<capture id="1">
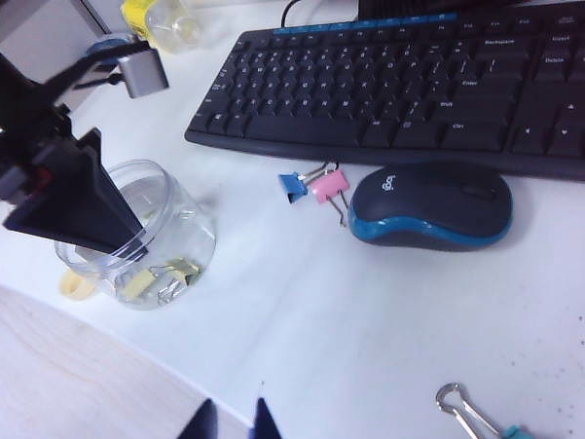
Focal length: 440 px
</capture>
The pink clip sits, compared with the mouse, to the left in the photo.
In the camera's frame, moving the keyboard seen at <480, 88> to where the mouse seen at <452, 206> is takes 1.5 in to the left, 3.3 in down and 1.9 in back.
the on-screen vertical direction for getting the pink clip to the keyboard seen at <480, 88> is up
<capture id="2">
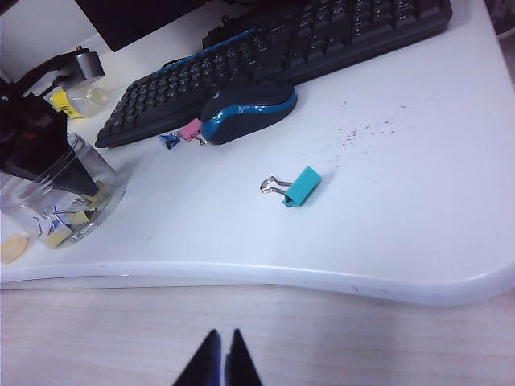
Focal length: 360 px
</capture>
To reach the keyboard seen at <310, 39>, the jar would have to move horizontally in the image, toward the right.
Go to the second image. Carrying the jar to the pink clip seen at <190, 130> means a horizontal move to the right in the frame.
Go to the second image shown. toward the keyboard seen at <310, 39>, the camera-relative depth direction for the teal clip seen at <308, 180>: farther
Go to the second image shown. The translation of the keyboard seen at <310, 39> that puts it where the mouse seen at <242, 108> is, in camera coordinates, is 2.6 in to the left, 3.2 in down and 1.9 in back.
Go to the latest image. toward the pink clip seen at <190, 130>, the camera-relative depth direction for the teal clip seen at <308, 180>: farther
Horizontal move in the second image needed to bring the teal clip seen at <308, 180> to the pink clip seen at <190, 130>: left.
